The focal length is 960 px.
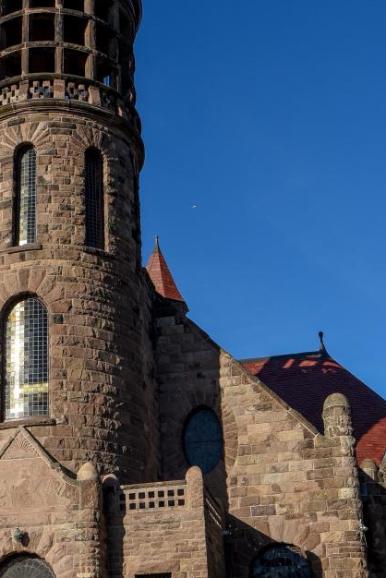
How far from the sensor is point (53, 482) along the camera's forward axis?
24.7 meters

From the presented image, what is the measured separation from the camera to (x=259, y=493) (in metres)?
28.7

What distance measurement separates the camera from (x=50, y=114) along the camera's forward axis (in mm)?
31150

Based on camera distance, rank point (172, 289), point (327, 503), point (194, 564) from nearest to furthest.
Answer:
point (194, 564) < point (327, 503) < point (172, 289)

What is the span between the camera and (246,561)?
27.7 m

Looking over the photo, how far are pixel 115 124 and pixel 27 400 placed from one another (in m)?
9.78

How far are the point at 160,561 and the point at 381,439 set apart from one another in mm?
12338

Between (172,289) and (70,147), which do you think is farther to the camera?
(172,289)

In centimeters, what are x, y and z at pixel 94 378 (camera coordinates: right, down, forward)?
(-288, 260, 2800)

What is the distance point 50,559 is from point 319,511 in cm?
830

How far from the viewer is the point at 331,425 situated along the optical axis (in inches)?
1124

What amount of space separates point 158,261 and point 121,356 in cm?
1752

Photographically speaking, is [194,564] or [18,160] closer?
[194,564]

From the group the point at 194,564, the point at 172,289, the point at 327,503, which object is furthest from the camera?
the point at 172,289

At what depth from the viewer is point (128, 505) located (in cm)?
2460

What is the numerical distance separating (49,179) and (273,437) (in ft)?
34.6

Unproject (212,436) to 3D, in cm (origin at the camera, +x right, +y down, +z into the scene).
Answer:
(64, 476, 3085)

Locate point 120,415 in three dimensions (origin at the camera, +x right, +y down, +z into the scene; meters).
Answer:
(-2.13, 3.73, 28.05)

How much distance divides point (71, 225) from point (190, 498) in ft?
32.2

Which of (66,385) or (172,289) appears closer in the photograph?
(66,385)

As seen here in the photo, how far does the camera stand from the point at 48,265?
2912cm

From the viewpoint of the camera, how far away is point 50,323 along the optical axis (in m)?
28.5

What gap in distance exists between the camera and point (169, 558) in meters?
23.7
